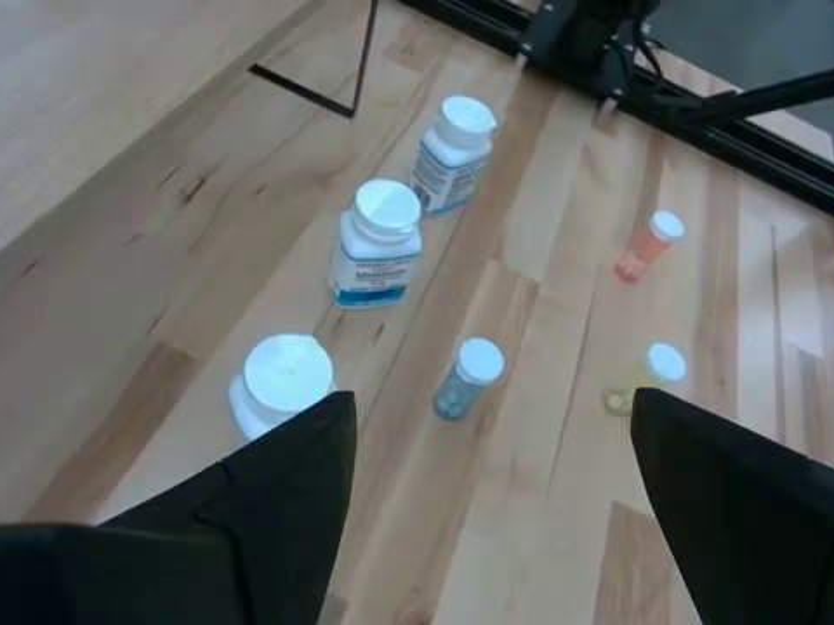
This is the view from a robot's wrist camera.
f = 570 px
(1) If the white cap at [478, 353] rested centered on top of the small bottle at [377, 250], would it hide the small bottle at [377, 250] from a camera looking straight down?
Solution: no
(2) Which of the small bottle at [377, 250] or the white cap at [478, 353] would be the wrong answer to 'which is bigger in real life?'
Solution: the white cap
